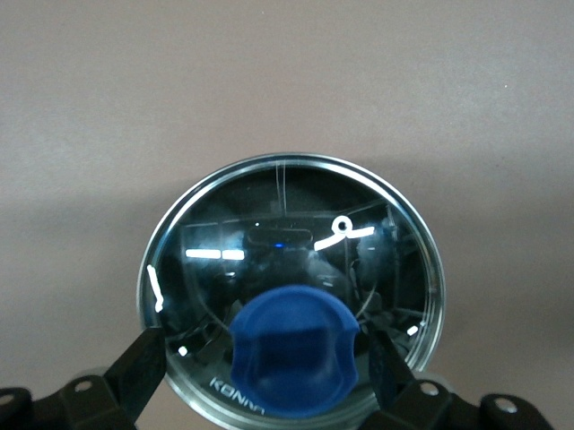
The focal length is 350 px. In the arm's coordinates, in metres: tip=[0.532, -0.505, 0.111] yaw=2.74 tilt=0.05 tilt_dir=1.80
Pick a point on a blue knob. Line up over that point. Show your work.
Blue knob: at (293, 333)
Where the gripper would land: (267, 350)
Error right in the image: about 0.012 m
Error up in the image: about 0.014 m
Image right, in the arm's axes = (cos(yaw), sin(yaw)) = (cos(2.74), sin(2.74)) = (-0.920, 0.391)
Image up, in the arm's axes = (-sin(yaw), cos(yaw)) = (-0.391, -0.920)
Move = error right * image right + error up * image up = 0.012 * (-0.920, 0.391) + 0.014 * (-0.391, -0.920) = (-0.017, -0.008) m
New position = tip + move = (0.532, -0.505) + (-0.017, -0.008) = (0.515, -0.513) m
Distance to move = sqrt((-0.017)^2 + (-0.008)^2) = 0.019 m
Lined up before moving (within 0.02 m)? 0.019 < 0.02, so yes
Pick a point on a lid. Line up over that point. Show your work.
Lid: at (278, 221)
Where the gripper would land: (267, 350)
Error right in the image: about 0.006 m
Error up in the image: about 0.055 m
Image right, in the arm's axes = (cos(yaw), sin(yaw)) = (cos(2.74), sin(2.74)) = (-0.920, 0.391)
Image up, in the arm's axes = (-sin(yaw), cos(yaw)) = (-0.391, -0.920)
Move = error right * image right + error up * image up = 0.006 * (-0.920, 0.391) + 0.055 * (-0.391, -0.920) = (-0.027, -0.048) m
New position = tip + move = (0.532, -0.505) + (-0.027, -0.048) = (0.505, -0.553) m
Distance to move = sqrt((-0.027)^2 + (-0.048)^2) = 0.055 m
Lined up before moving (within 0.02 m)? 0.055 >= 0.02, so no
